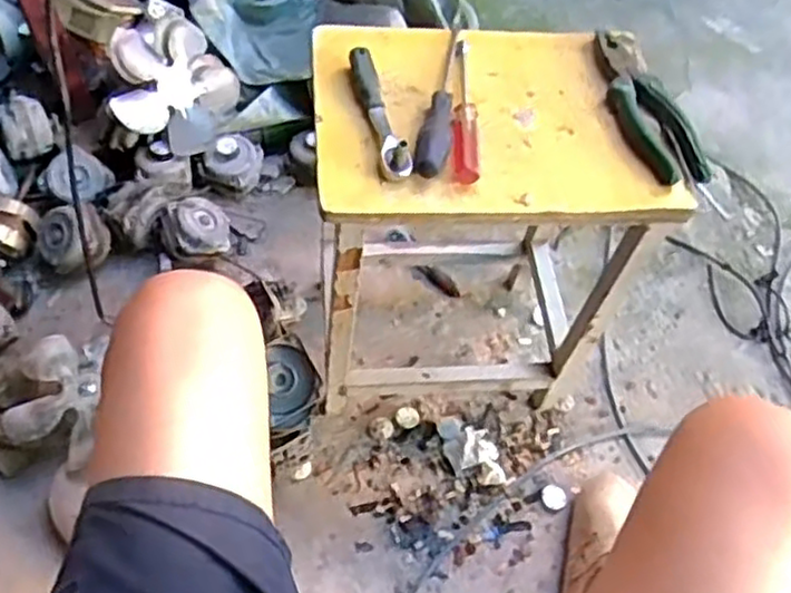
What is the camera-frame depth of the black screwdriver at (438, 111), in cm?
70.5
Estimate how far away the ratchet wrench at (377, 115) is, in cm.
68.6
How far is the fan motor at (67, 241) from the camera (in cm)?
107.1
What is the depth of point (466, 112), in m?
0.70
